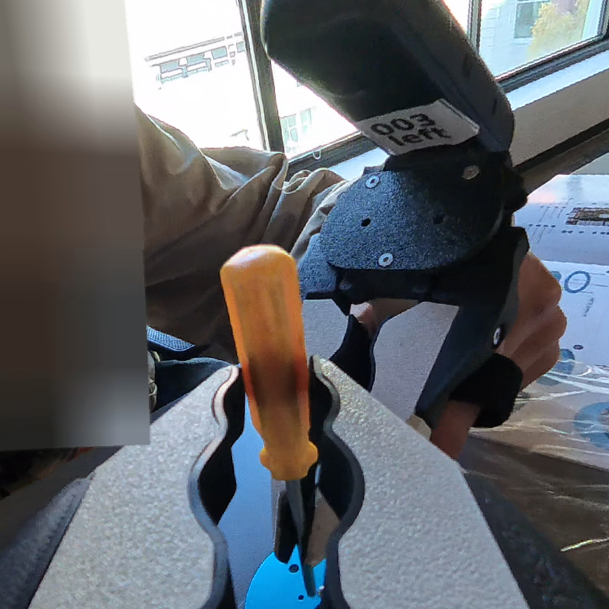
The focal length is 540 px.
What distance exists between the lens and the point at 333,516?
0.572 ft

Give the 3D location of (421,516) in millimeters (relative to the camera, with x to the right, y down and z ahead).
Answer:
(19, 34, 81)

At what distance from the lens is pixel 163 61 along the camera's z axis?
2.05 m

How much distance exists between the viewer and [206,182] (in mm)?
425

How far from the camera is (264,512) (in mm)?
253

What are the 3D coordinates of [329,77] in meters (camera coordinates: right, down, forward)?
(0.007, -0.065, 0.186)

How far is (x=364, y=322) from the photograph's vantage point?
0.756ft

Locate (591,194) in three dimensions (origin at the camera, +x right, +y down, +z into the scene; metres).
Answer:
(0.248, -0.085, 0.516)

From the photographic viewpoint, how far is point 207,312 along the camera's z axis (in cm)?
43.5

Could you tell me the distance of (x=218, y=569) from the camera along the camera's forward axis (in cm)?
7.0

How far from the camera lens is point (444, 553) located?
74 mm

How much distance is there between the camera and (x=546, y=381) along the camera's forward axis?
1.040 ft
